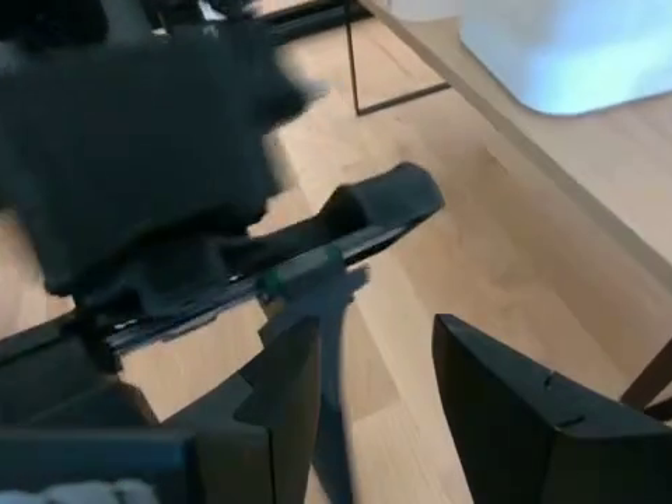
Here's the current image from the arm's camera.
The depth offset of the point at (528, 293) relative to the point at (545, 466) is 284 millimetres.
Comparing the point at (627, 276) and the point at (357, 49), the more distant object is the point at (357, 49).
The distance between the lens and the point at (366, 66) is 579 millimetres.
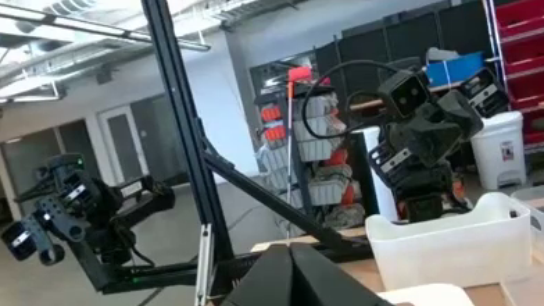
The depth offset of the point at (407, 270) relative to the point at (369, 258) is -158 millimetres.
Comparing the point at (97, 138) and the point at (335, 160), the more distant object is the point at (97, 138).
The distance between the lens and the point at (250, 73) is 4783 millimetres.
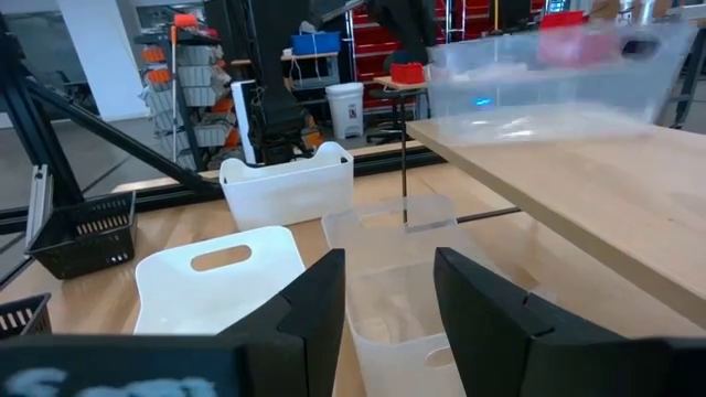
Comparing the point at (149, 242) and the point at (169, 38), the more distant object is the point at (169, 38).
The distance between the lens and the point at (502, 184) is 242 millimetres.
